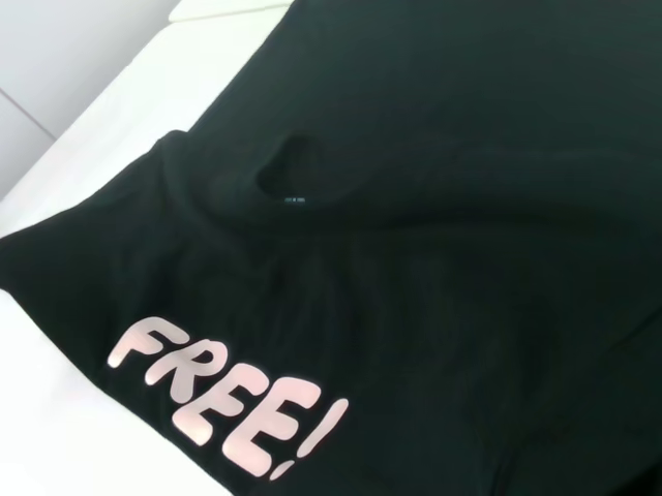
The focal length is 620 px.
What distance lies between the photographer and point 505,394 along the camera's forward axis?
27.0 centimetres

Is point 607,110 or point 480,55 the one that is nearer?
point 607,110

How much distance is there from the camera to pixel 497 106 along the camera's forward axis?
390 millimetres

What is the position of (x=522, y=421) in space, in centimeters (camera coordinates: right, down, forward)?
(7.6, 7.1, 25.9)

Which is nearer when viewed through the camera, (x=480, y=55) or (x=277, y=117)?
(x=480, y=55)

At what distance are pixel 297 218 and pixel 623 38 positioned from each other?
0.22 meters

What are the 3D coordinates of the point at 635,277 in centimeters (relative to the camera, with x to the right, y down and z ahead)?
(13.0, 1.2, 27.5)

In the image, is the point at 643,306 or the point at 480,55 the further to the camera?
the point at 480,55

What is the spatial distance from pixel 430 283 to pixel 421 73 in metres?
0.19

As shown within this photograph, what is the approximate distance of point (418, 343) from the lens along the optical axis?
31.1 cm

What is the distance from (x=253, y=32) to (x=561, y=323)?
51.7 centimetres

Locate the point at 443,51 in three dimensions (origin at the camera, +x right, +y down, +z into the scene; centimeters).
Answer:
(7.7, -14.4, 45.5)

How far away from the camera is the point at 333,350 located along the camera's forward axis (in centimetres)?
33.3

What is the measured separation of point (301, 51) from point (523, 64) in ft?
0.75

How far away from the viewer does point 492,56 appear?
42.3 cm

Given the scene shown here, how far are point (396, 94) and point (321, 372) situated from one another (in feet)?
0.73

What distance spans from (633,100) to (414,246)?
0.455 ft

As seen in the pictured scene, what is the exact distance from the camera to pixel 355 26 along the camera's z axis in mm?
541

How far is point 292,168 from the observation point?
451 millimetres

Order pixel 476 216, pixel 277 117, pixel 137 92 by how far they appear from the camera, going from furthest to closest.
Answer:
pixel 137 92, pixel 277 117, pixel 476 216

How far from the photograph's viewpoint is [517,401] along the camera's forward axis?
0.27 m

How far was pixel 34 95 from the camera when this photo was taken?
2.730 ft

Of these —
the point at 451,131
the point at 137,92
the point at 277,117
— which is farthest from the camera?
the point at 137,92
